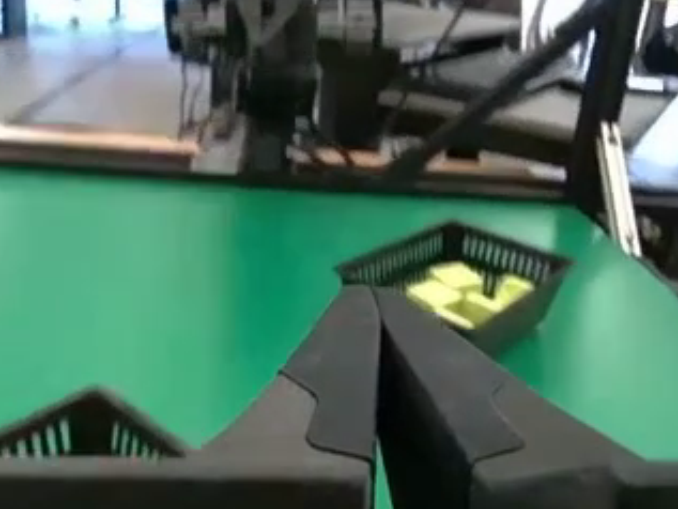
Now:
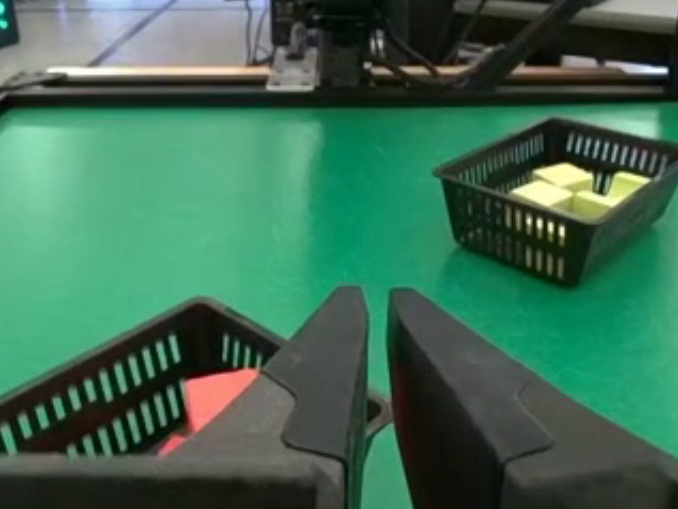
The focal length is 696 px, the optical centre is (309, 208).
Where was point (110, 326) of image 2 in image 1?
[10, 403]
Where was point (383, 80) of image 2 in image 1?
[304, 168]
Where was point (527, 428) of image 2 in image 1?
on the gripper
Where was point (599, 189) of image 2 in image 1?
[489, 291]
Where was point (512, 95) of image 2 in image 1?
[426, 189]
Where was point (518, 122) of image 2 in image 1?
[426, 219]
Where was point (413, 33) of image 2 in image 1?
[339, 121]
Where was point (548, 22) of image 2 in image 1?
[459, 125]
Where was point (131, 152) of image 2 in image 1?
[52, 222]
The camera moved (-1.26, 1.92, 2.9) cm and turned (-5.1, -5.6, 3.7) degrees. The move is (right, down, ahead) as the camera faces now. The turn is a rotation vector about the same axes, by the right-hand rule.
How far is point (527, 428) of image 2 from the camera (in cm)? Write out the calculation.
Same point in image 1: it moves with the camera, so can't triangulate
Estimated depth ~ 6.3 cm
